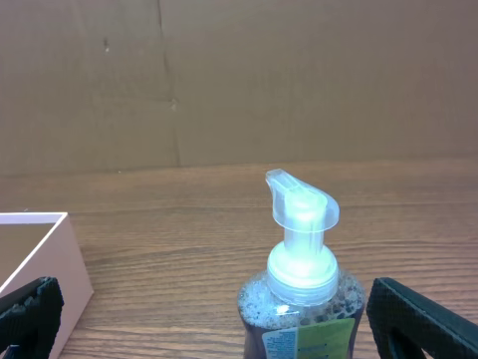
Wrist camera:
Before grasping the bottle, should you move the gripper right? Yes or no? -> yes
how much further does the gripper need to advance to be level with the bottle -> 6.8 cm
